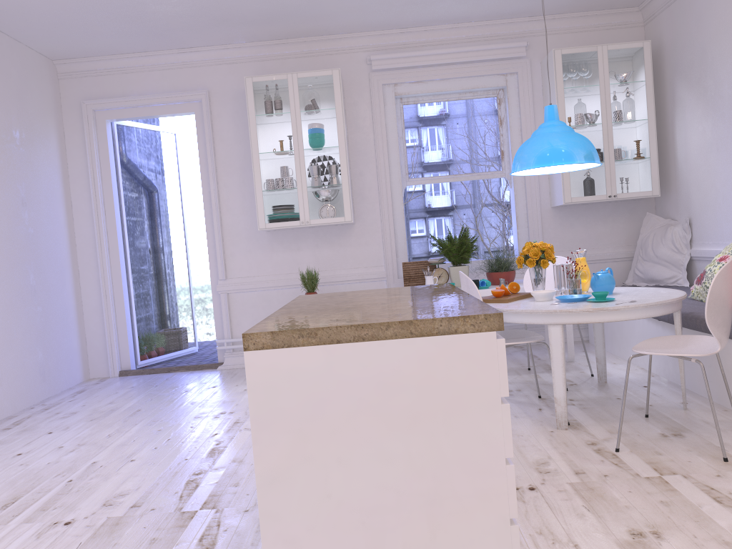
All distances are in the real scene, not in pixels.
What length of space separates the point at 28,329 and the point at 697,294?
490 cm

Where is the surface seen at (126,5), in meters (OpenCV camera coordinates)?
(-1.76, -1.98, 4.65)

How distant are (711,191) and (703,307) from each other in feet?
4.43

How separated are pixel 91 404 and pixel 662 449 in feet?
13.0

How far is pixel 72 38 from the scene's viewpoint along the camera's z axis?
5.22 m

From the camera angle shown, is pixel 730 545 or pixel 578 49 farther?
pixel 578 49

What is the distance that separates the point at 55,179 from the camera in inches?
221

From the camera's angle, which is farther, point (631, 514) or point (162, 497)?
point (162, 497)

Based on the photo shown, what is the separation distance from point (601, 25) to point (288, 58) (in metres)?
2.83

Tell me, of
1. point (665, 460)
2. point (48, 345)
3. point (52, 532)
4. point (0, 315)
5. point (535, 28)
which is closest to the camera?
point (52, 532)

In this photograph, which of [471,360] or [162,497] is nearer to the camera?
[471,360]

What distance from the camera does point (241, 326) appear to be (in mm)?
5895

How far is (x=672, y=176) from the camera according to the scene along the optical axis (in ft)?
17.7

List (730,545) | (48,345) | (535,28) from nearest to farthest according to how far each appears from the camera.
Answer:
(730,545)
(48,345)
(535,28)

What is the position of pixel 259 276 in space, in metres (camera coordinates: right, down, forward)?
(-0.99, 0.02, 5.87)

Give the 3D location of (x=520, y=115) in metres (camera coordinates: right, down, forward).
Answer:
(1.41, -1.45, 5.77)

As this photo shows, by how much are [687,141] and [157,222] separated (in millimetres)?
4967

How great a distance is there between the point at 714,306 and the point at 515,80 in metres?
3.60

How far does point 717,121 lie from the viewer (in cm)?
463

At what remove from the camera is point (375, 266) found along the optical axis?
5.84 m

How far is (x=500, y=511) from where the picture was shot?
5.24ft

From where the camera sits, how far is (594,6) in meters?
5.52

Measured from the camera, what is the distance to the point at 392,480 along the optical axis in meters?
1.60
